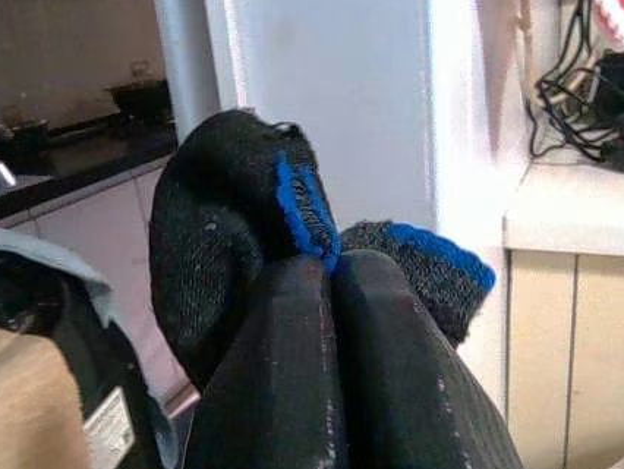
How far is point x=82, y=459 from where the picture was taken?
0.346 metres
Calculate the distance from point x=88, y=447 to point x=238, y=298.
0.296 metres
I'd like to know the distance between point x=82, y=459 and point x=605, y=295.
0.473 metres
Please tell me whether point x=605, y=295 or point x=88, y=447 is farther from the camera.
point x=605, y=295
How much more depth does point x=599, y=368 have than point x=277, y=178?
0.490 metres
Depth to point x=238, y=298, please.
0.108 metres
